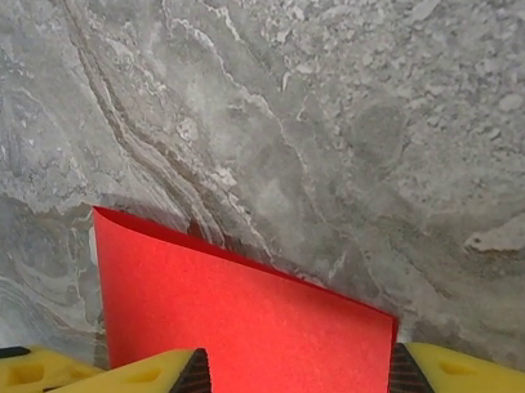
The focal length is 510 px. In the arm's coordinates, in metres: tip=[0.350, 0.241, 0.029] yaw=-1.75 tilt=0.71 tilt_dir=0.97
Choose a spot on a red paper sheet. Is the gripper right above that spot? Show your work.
Red paper sheet: at (299, 352)
Spot straight below the gripper: (341, 341)
Gap right in the image ≈ -0.011 m
Gap up in the image ≈ -0.006 m
Image right, in the arm's axes = (cos(yaw), sin(yaw)) = (cos(-1.75), sin(-1.75)) = (-0.178, -0.984)
Image up, in the arm's axes = (-sin(yaw), cos(yaw)) = (0.984, -0.178)
Move = gap right · image right + gap up · image up = -0.011 · (-0.178, -0.984) + (-0.006) · (0.984, -0.178) = (-0.004, 0.012) m
Target = tip + move = (0.350, 0.241) + (-0.004, 0.012) = (0.346, 0.253) m
Distance to move = √((-0.004)² + 0.012²) = 0.013 m
Lined up (within 0.02 m)? 0.013 < 0.02, so yes
